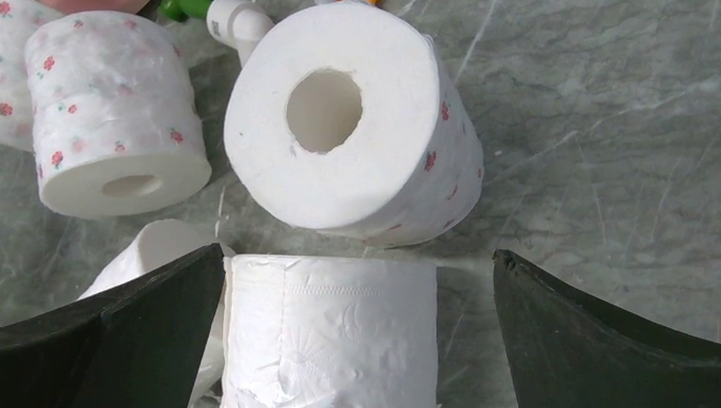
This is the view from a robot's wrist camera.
estimated depth of the spot at pixel column 174, row 215: 38.9 cm
the spot at pixel column 525, row 351 camera range: 11.6 cm
the spot at pixel column 605, row 386 depth from viewpoint: 7.6 cm
depth at the spot at pixel column 338, row 276: 20.6 cm
the spot at pixel column 81, row 358 depth value: 8.0 cm
